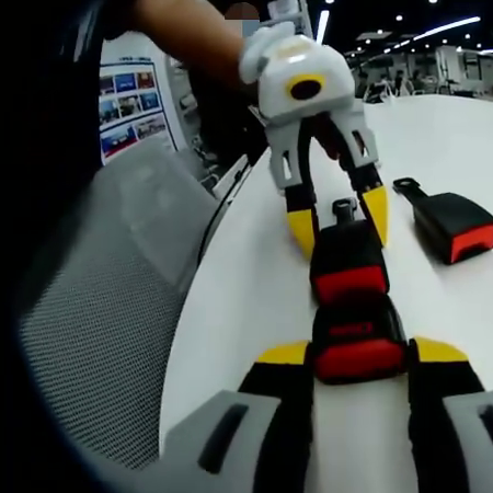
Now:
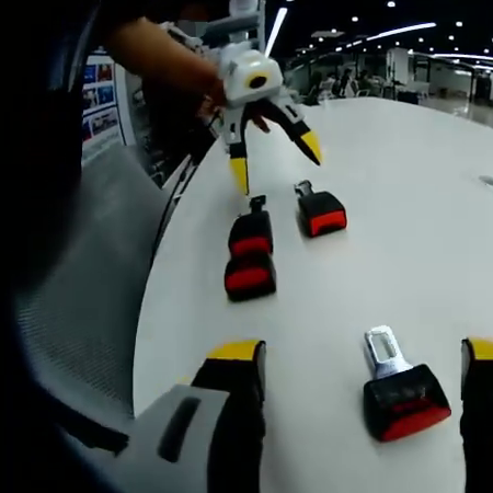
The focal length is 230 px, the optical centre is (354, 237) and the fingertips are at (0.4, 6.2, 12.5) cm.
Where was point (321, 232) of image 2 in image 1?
[463, 256]
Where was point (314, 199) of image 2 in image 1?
[444, 206]
